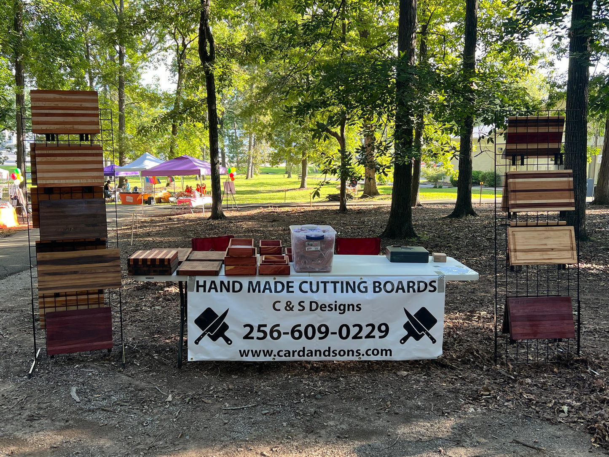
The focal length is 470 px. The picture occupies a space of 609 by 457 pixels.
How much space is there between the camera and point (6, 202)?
19094mm

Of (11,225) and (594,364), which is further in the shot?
(11,225)

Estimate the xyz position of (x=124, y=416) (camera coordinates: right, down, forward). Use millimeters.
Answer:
(-1452, 1518, 3777)

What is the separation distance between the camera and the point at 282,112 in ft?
57.2

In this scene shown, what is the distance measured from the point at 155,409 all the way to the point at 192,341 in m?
0.77

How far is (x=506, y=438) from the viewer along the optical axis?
3455mm

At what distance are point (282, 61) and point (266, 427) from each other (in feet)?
52.4

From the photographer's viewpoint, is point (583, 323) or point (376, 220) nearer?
point (583, 323)

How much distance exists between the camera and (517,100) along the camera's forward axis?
9.98m

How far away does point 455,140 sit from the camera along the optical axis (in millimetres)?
20438

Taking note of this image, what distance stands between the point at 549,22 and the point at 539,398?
9054mm

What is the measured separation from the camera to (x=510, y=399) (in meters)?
4.01

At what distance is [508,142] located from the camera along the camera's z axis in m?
4.62

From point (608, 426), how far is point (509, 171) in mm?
2479

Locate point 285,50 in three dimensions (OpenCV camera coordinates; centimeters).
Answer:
(-53, -494, 1298)

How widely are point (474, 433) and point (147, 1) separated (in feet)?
66.5

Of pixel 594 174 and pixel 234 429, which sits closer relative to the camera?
pixel 234 429

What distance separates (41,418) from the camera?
3750mm

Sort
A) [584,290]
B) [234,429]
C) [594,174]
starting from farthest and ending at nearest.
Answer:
1. [594,174]
2. [584,290]
3. [234,429]

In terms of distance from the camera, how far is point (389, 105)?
880 centimetres

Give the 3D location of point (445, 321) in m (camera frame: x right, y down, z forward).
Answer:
(1.79, 1.18, 5.95)

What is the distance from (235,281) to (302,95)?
21.9 ft

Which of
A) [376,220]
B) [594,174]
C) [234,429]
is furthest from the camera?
[594,174]
